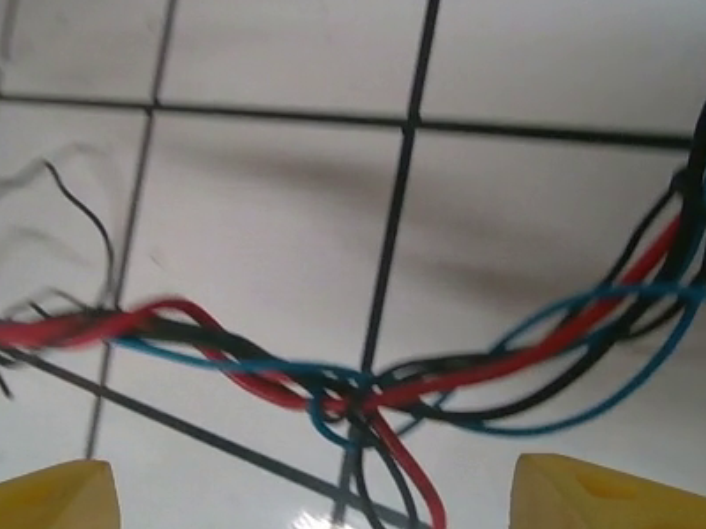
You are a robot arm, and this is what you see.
Input: Estimate the distance from the camera to the point at (124, 4). In meters, please.
Output: 0.25
Input: Estimate the distance from the camera to the point at (43, 129). In meters, please.
Output: 0.27
Input: Estimate the distance from the camera to the point at (705, 482). In meters, please.
Output: 0.15
Input: Estimate the distance from the camera to the point at (165, 166). In meters, please.
Output: 0.23
Input: Estimate the distance from the camera to the point at (540, 323). In meters, please.
Output: 0.16
